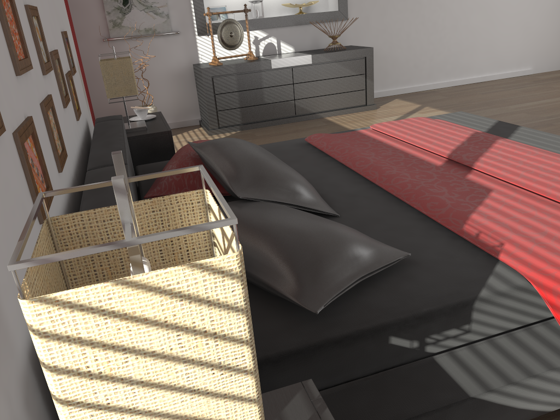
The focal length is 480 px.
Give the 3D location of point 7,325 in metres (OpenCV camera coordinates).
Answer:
(-0.40, 0.17, 0.71)

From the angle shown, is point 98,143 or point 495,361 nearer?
point 495,361

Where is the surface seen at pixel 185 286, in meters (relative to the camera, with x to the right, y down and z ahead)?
(-0.08, 0.06, 0.41)

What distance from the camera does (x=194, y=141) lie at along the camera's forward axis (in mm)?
2405

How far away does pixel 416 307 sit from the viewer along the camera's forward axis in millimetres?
1219

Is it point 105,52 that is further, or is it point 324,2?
point 324,2

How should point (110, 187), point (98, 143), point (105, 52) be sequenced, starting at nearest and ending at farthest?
point (110, 187), point (98, 143), point (105, 52)

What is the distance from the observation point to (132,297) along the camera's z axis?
40 cm

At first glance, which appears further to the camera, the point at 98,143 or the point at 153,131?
the point at 153,131

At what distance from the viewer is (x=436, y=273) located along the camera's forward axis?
1.36 meters

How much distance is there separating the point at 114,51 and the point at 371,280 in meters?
2.20

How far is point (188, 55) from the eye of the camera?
15.6 feet

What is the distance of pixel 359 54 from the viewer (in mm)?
4713

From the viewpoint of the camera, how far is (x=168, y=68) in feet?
15.6

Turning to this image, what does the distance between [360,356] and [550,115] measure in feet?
12.4

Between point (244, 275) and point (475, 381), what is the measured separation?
927 mm

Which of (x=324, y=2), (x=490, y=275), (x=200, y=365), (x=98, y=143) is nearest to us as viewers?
(x=200, y=365)

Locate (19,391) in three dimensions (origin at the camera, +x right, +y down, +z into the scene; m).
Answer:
(-0.38, 0.26, 0.70)

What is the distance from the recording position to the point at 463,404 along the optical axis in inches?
42.8

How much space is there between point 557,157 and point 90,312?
210 centimetres

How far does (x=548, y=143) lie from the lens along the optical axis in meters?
2.38

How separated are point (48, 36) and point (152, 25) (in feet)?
9.77

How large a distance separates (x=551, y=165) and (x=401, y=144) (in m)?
0.74
